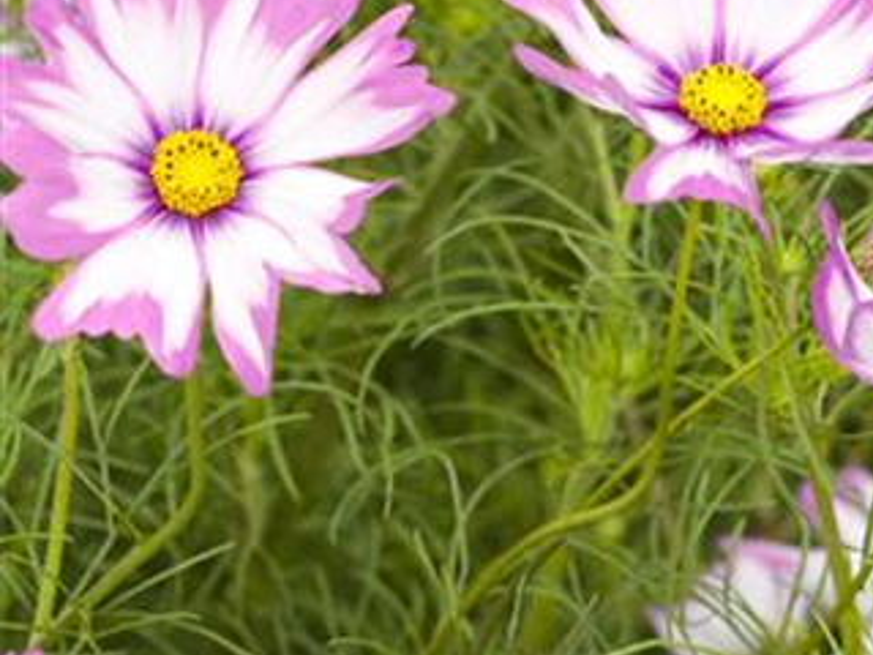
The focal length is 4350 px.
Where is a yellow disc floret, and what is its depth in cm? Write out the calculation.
Location: (195, 173)
Endpoints: (151, 159), (238, 184)
Size in the image = √((238 − 151)² + (184 − 159)²) = 91 px
Actual size ≈ 1.5 cm
Distance = focal length × actual size / size in the image = 4350 × 1.5 / 91 = 71.7 cm
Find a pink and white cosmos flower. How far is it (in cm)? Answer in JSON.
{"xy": [724, 31], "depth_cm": 74.6}
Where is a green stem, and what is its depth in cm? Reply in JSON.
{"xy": [579, 514], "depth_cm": 72.1}
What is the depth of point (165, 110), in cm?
72.2
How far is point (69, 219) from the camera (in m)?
0.69
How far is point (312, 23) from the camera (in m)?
0.71
